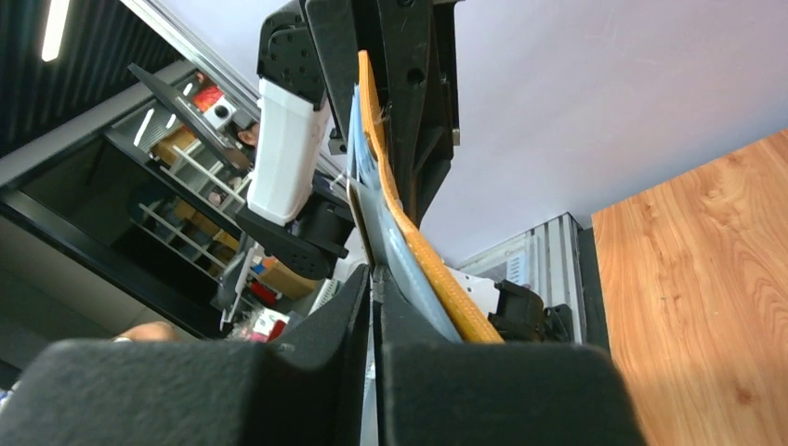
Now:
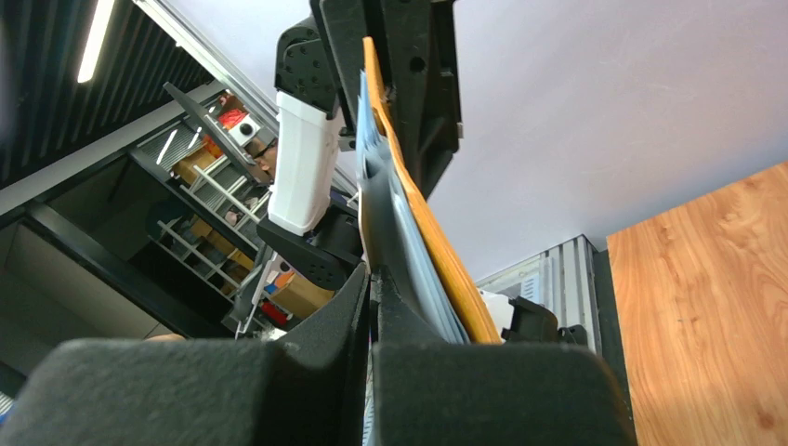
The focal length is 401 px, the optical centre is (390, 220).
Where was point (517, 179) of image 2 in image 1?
[502, 158]
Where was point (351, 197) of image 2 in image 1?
[334, 179]
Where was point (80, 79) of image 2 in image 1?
[44, 58]
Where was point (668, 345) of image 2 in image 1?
[651, 323]
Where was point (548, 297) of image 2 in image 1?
[534, 276]
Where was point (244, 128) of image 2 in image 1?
[219, 111]
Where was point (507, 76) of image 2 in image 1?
[491, 52]
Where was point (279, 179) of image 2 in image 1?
[259, 169]
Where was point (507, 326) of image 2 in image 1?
[493, 310]
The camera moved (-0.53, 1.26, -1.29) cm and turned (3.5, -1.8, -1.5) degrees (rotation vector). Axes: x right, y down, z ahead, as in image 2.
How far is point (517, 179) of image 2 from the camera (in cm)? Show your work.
In image 1: (502, 158)
Lens distortion: small
Corrected for the turn = (502, 158) rotated by (-3.5, 1.8, 1.5) degrees = (516, 186)
Disparity in y = 186 - 179 = 7 px, too small to triangulate
Estimated depth ≈ 71.3 cm
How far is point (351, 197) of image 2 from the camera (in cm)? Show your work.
In image 1: (334, 179)
Lens distortion: small
Corrected for the turn = (334, 179) rotated by (-3.5, 1.8, 1.5) degrees = (348, 202)
Disparity in y = 202 - 197 = 5 px, too small to triangulate
Estimated depth ≈ 81.4 cm
